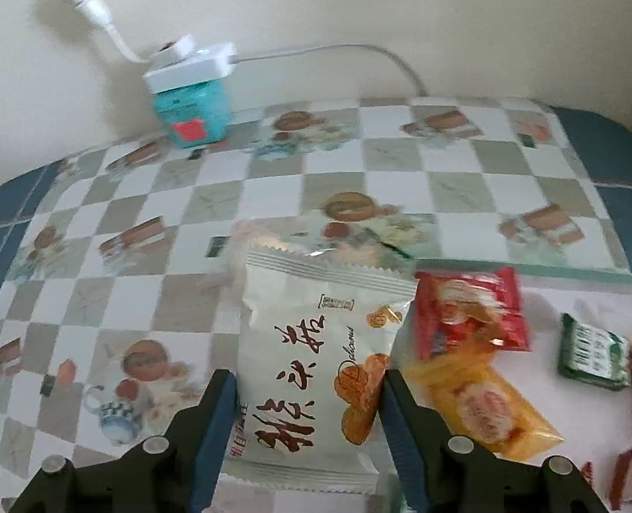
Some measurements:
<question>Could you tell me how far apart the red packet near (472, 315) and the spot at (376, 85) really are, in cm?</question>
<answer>34.8</answer>
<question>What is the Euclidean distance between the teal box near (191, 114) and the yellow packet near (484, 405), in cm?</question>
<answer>42.8</answer>
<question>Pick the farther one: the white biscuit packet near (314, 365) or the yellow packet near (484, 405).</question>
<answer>yellow packet</answer>
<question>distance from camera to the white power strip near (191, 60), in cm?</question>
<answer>35.3</answer>
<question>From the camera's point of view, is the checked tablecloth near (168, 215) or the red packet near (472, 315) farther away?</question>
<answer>checked tablecloth</answer>
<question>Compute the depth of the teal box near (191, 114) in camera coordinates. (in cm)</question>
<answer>39.8</answer>
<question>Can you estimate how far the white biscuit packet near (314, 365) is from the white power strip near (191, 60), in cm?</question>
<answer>39.0</answer>
